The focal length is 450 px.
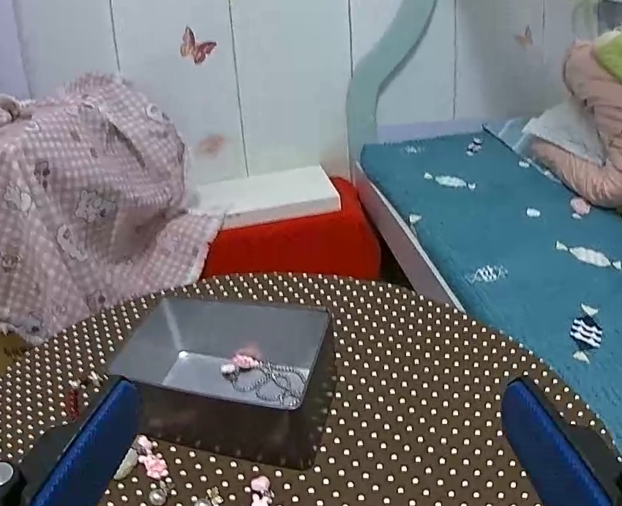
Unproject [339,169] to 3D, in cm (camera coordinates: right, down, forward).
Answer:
(10.4, -31.0, 166.0)

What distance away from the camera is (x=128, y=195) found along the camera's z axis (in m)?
1.065

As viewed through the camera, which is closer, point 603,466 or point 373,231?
point 603,466

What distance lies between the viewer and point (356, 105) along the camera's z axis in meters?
1.523

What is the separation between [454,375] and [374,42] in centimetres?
138.1

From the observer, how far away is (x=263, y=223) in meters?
1.367

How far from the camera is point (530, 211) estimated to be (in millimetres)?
1116

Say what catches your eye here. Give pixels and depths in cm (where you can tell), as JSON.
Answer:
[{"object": "silver chain", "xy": [276, 385]}, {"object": "small pink charm", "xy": [244, 359], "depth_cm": 36.3}]

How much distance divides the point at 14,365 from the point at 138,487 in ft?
0.717

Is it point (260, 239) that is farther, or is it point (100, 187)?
point (260, 239)

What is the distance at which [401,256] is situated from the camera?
122.1 centimetres

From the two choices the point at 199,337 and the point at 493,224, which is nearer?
the point at 199,337

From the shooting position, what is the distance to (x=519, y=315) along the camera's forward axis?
786 millimetres

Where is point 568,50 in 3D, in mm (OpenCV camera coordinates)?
(833, -659, 1187)

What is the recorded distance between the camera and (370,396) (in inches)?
12.98

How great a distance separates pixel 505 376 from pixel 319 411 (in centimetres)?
15.2

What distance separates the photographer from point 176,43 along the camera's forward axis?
4.381 feet

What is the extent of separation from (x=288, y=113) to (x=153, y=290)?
76.7 centimetres
